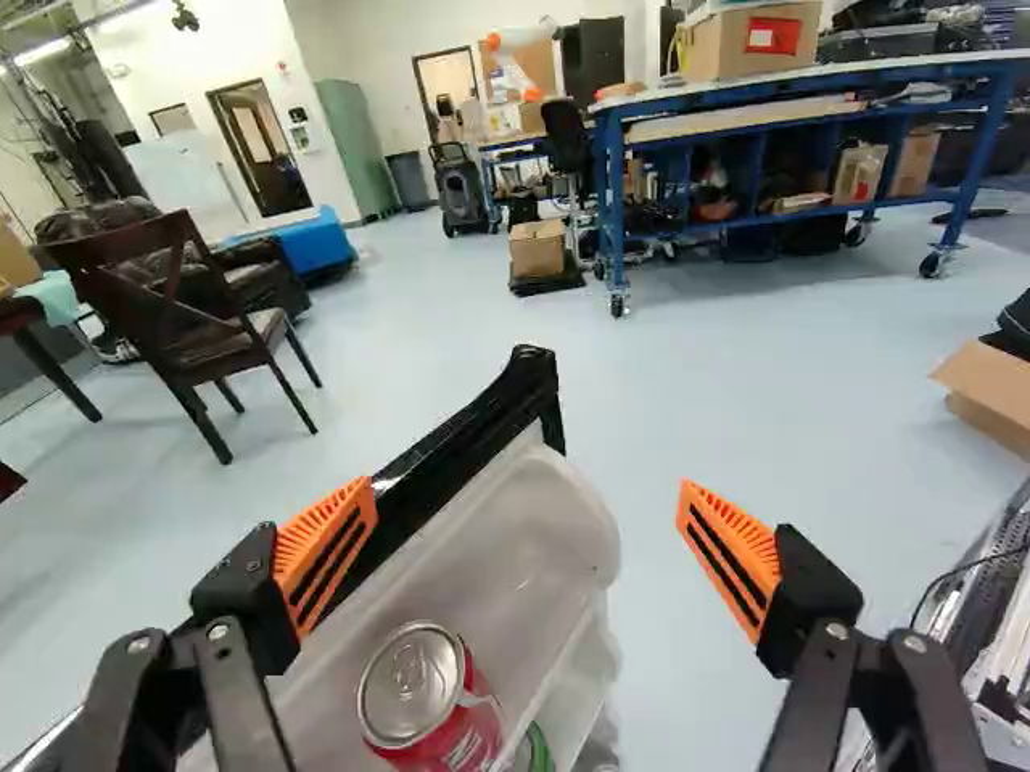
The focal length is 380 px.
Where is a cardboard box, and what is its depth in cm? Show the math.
Location: (725, 53)
Endpoints: (678, 48), (818, 34)
Span in the image = √((818 - 678)² + (48 - 34)²) = 141 px
Actual span ≈ 57.1 cm
Depth = focal length · actual span / span in the image = 380 · 57.1 / 141 = 153.9 cm
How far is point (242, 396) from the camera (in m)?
2.073
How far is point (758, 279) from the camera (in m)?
2.349
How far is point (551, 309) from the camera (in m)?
2.430
